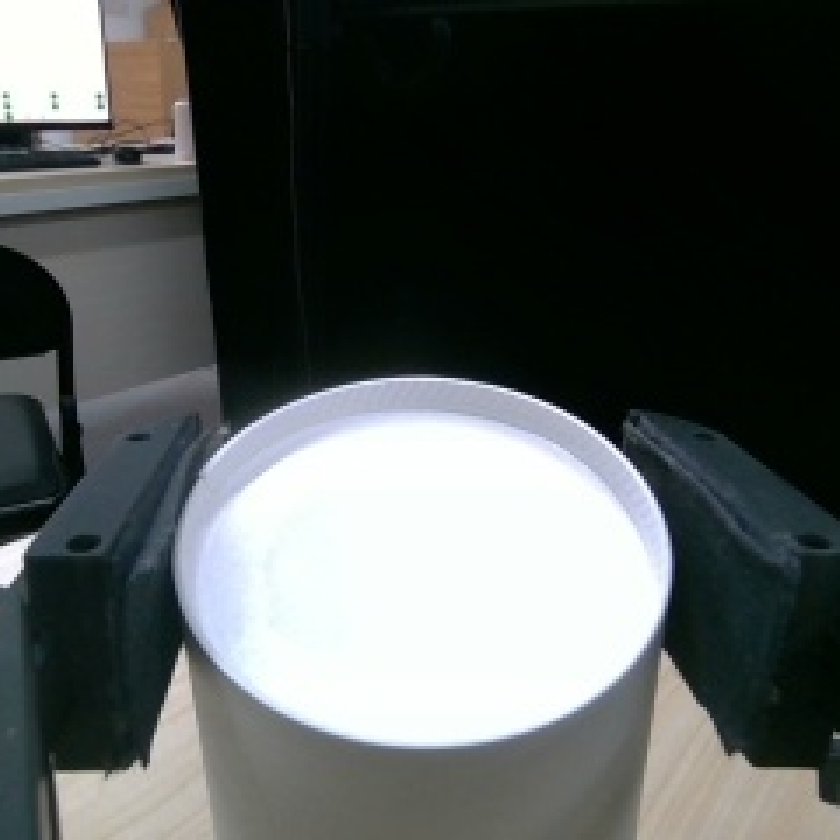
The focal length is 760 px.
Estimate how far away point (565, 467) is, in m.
0.10
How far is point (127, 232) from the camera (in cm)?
161.9
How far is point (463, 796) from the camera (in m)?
0.07
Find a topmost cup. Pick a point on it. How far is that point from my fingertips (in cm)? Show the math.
Where the fingertips would meet: at (405, 470), depth ~ 11.4 cm
Topmost cup: at (421, 526), depth ~ 9.1 cm
Forward = object depth - fingertip depth = 9.1 - 11.4 = -2.3 cm
Right of the fingertips ~ 0.0 cm
Down from the fingertips ~ 0.5 cm
Distance = sqrt(forward**2 + right**2 + down**2) = sqrt((-2.3)**2 + 0.0**2 + 0.5**2) = 2.4 cm
